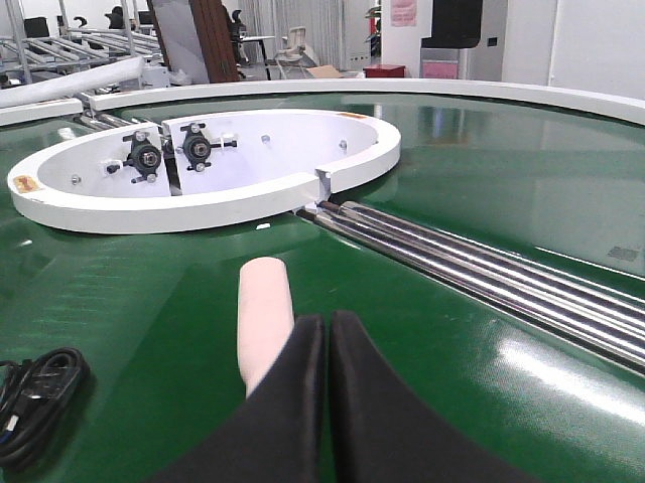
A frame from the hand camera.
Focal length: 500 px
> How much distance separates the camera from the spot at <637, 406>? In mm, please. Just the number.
322
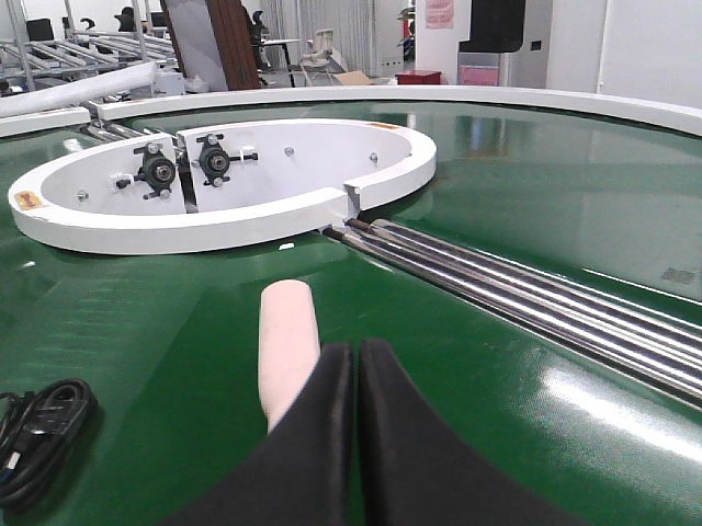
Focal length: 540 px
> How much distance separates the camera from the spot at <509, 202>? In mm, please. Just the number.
725
